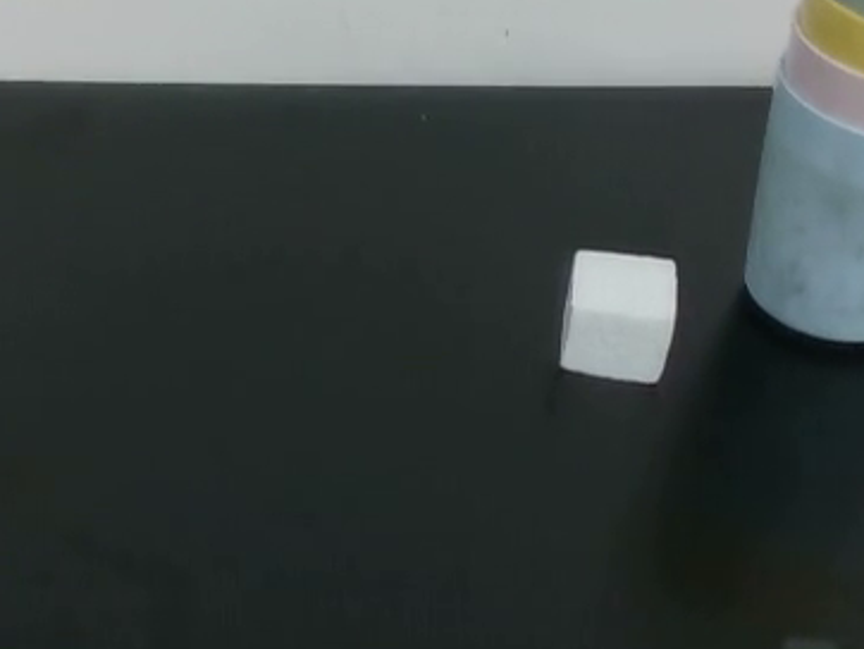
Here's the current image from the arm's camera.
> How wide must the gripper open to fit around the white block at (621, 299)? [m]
0.035 m.
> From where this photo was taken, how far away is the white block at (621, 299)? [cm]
48.3 cm.
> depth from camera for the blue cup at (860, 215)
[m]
0.472 m.
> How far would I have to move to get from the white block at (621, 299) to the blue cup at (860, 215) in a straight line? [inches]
3.1 in.
